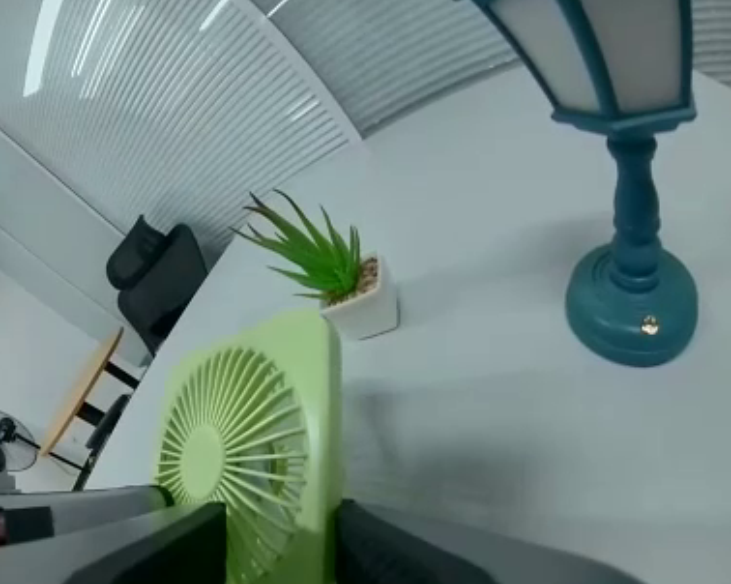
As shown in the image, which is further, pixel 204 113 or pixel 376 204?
pixel 204 113

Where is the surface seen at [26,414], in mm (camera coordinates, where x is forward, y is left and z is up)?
(1386, 3114, -990)

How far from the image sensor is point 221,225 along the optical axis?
0.972 meters

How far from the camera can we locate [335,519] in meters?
0.084

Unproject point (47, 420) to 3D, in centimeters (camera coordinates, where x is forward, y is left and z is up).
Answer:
(154.5, 299.5, -109.7)

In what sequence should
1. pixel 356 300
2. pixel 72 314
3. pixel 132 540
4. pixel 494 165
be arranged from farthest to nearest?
pixel 72 314
pixel 494 165
pixel 356 300
pixel 132 540

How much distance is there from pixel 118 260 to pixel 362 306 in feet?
3.931

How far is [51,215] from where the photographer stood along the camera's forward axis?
3.274ft

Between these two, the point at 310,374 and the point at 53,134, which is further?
the point at 53,134

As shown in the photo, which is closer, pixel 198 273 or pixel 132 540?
pixel 132 540

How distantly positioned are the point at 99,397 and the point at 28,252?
1615mm

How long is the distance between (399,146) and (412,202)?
231 mm

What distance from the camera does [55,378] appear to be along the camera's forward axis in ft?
5.722

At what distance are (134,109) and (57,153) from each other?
528 mm

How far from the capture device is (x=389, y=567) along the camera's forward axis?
0.202 feet

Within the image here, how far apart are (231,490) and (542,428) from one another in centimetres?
14.8

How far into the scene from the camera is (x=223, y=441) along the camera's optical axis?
4.10 inches

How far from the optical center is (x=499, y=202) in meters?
0.273

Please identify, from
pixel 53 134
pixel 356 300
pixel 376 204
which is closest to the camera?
pixel 356 300

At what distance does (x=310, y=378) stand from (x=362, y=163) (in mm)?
545

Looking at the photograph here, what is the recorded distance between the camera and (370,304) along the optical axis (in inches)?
8.03

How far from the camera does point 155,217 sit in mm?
978

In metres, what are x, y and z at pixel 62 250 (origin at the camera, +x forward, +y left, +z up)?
(1.195, 1.752, 0.371)
